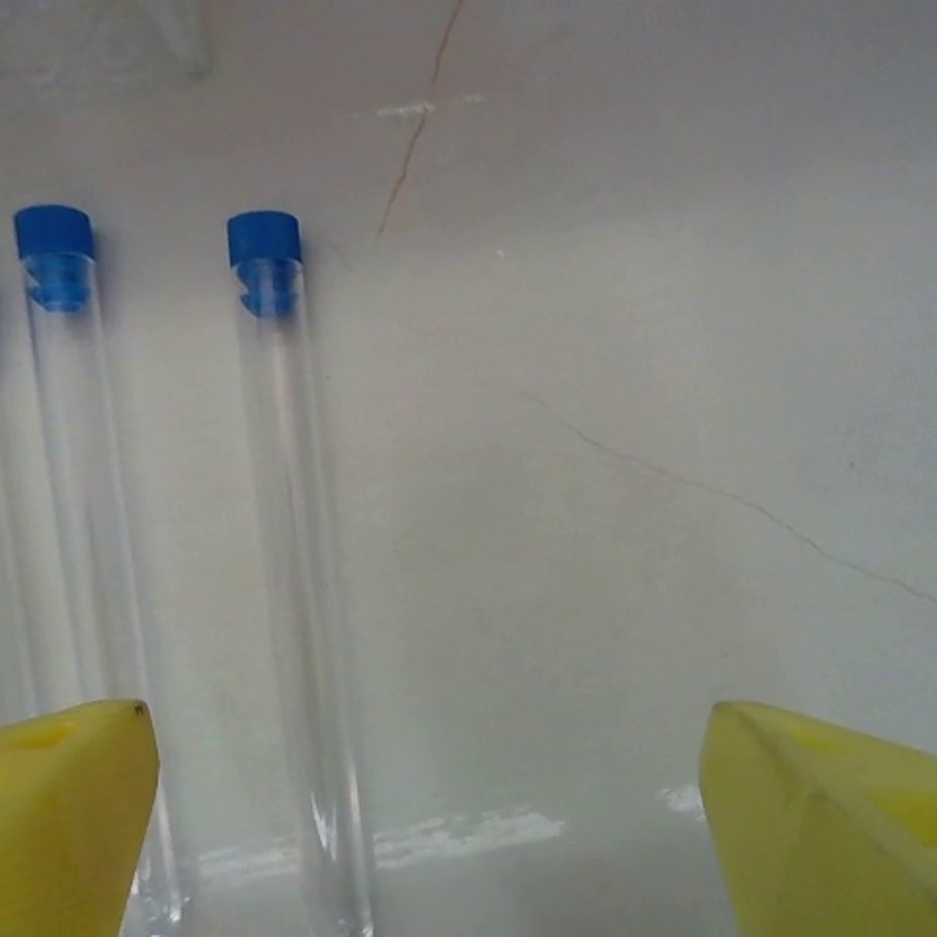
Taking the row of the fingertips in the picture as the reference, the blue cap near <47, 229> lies above it.
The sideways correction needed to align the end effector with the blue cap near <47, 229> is 8.2 cm left.
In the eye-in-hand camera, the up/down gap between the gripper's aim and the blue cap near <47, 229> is 4.5 cm up.
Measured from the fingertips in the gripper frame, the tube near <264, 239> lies 3.5 cm left, 4.3 cm up and 9.7 cm forward.
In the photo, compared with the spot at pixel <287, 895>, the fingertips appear higher.
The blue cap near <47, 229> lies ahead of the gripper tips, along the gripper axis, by 9.8 cm.
